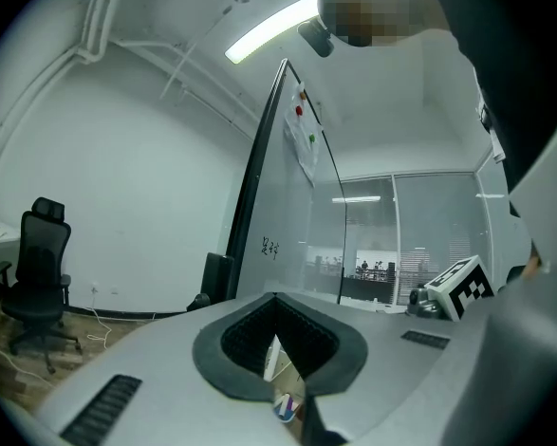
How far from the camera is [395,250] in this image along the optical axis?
1.400m

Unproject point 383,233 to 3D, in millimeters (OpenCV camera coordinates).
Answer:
(1283, 132, 1523)

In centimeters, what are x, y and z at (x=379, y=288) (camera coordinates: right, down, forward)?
(115.7, 75.5, 136.8)

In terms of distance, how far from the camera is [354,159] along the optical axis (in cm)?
197.0

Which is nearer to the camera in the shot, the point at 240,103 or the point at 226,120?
the point at 240,103

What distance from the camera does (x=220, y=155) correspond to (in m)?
2.165

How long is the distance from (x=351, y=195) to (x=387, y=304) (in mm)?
1460

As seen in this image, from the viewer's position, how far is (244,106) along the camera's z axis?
200.0 cm

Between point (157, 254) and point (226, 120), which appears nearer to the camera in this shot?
point (157, 254)

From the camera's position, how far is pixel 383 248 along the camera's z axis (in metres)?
1.480

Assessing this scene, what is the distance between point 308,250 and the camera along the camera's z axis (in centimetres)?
38.6

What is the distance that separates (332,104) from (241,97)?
1565 millimetres

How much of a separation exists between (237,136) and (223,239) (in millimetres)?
1961

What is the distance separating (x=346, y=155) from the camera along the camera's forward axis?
2.065 m

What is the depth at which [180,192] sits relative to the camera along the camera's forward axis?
1669 millimetres

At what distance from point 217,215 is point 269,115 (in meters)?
2.138

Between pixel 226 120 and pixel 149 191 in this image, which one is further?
pixel 226 120

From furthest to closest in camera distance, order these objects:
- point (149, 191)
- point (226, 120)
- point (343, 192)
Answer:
point (226, 120) > point (149, 191) > point (343, 192)

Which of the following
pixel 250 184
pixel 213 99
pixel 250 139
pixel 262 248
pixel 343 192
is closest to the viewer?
pixel 250 184

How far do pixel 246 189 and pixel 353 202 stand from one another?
1.989m

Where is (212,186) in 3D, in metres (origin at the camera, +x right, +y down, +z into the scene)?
(-1.024, -0.567, 2.050)

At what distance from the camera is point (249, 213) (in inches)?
7.16

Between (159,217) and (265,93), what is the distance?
2.540 meters
